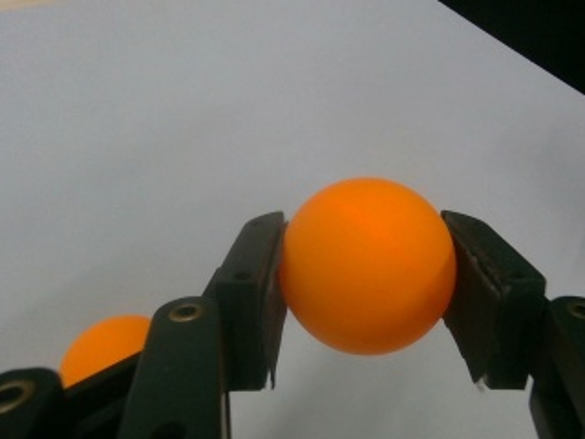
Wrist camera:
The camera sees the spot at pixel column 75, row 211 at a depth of 20.4 cm.
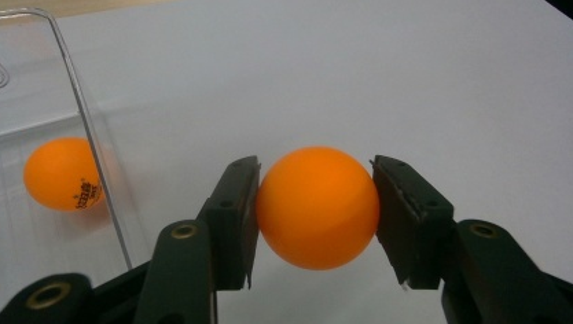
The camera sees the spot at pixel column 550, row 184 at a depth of 24.8 cm.
